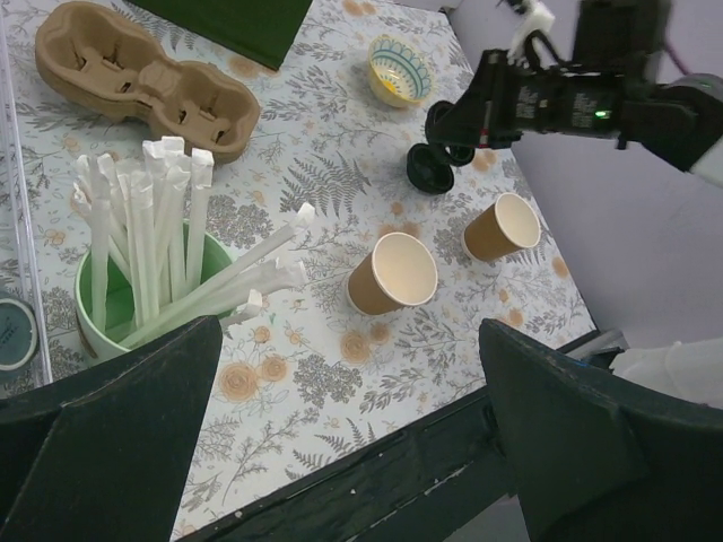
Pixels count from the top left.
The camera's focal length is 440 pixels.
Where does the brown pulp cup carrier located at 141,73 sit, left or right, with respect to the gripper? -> Left.
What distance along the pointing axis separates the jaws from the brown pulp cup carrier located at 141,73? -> 0.37 meters.
